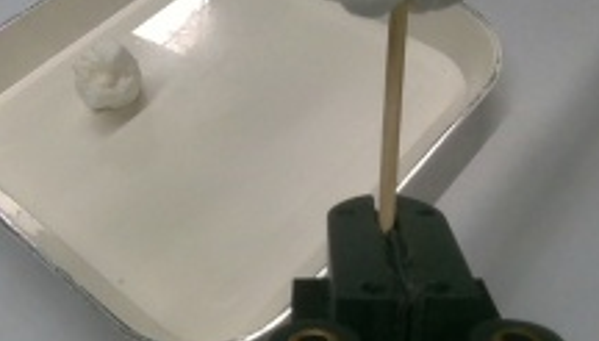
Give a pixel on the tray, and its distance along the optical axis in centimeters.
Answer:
(6, 73), 22.1 centimeters

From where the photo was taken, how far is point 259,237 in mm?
178

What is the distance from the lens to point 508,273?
0.546ft

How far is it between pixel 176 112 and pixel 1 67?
6.6 centimetres

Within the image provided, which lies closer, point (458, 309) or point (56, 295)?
point (458, 309)

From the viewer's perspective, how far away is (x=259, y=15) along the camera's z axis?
0.779ft

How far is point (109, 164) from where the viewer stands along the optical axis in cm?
19.8

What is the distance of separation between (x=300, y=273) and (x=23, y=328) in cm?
7.9

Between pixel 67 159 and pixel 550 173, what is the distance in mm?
155

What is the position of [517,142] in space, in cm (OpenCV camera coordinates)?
(7.1, -0.9, 19.4)

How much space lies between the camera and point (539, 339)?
0.071m

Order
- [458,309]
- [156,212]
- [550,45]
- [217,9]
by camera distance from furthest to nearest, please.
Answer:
[217,9], [550,45], [156,212], [458,309]

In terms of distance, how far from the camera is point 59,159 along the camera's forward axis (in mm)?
201

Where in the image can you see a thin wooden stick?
[392,103]

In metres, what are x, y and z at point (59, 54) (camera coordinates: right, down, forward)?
(-0.090, -0.043, 0.231)

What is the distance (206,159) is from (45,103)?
2.60 inches

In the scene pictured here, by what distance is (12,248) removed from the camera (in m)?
0.184

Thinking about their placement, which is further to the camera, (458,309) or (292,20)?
(292,20)

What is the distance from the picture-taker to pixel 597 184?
182 millimetres
